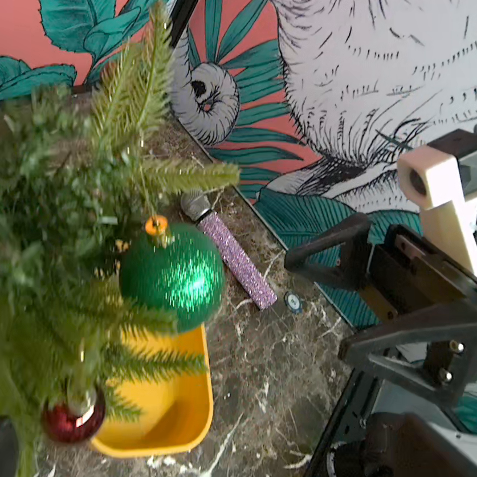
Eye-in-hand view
[request] So how far away from us is the red ball at [70, 423] in this picture? Reply in plain English.
[reply] Close to 16 cm.
[request] Does the glittery green ball at [173, 278] fit in 4 cm of space side to side? (Y/N)
[reply] N
[request] how far away is the glittery green ball at [173, 278] from the camera in this shot
Reply in plain English.
[reply] It's roughly 19 cm from the lens.
[request] How far is the glittery green ball at [173, 278] from the red ball at [70, 423]? Reply in plain English.
[reply] Looks like 7 cm.
